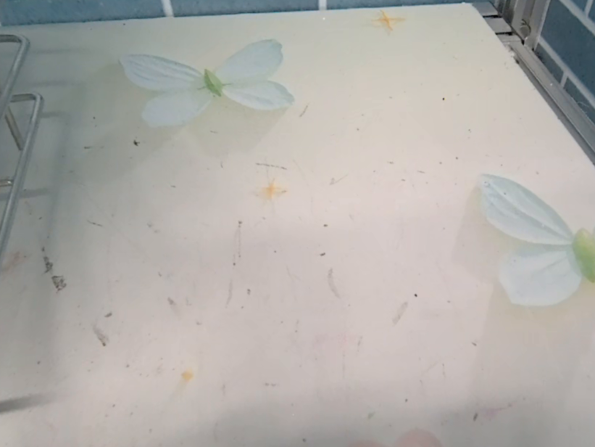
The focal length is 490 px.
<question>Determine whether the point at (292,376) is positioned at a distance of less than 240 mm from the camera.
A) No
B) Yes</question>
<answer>B</answer>
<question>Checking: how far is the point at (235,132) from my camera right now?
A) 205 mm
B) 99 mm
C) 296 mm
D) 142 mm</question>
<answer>C</answer>
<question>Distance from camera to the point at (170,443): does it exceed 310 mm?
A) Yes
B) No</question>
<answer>B</answer>
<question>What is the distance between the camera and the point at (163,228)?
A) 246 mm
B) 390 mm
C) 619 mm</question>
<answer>A</answer>
